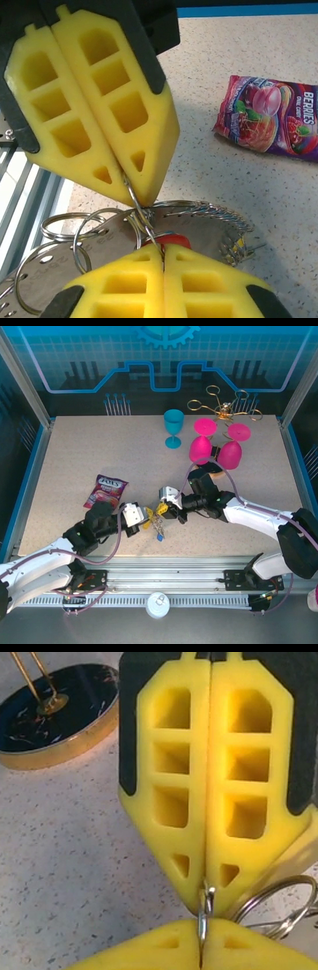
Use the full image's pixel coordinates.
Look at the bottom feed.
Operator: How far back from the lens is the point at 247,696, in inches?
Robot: 3.8
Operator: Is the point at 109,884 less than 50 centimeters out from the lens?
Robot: yep
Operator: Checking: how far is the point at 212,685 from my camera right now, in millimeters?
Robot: 100
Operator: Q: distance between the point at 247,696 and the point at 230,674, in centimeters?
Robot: 0.6
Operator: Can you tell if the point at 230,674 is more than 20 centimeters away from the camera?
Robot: nope
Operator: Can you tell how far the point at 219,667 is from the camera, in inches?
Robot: 3.9
